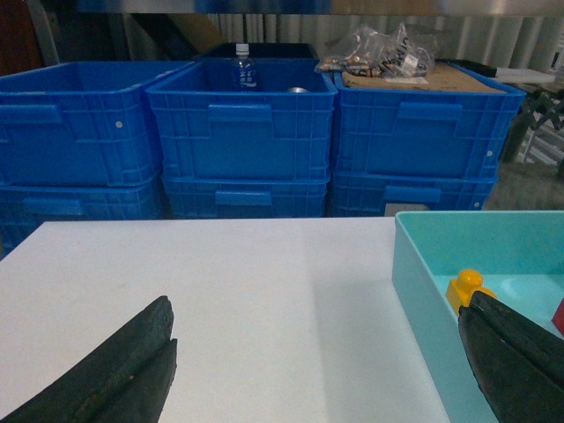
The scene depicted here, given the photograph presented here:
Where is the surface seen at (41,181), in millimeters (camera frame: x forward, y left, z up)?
(614, 430, 67)

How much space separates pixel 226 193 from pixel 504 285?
1.503ft

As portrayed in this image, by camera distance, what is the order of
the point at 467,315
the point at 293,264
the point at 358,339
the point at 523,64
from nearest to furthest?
the point at 467,315 → the point at 358,339 → the point at 293,264 → the point at 523,64

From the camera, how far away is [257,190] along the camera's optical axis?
65.5cm

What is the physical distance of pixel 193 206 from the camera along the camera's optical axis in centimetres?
67.9

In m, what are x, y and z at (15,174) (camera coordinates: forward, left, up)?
(0.609, 0.471, 0.079)

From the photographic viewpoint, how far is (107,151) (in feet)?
1.895

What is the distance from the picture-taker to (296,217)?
68.5 cm

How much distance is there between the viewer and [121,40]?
1.118 metres

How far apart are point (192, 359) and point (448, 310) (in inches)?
10.14

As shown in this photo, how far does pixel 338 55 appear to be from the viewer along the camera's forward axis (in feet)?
2.545

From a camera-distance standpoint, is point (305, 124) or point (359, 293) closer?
point (359, 293)

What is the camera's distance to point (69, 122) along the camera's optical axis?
55.3 cm

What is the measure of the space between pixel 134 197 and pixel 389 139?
46.0 centimetres

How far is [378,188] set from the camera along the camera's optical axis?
0.687m

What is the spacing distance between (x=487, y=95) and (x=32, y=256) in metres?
0.765

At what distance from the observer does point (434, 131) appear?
630 millimetres

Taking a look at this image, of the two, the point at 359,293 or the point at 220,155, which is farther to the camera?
the point at 220,155

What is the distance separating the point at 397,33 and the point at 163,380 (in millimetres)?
873

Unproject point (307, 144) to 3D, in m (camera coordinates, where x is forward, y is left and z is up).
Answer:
(0.617, -0.030, 0.131)

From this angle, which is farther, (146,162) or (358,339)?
(146,162)

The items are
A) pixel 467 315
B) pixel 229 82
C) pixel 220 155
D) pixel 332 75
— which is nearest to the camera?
pixel 467 315

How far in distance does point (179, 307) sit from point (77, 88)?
0.680 m
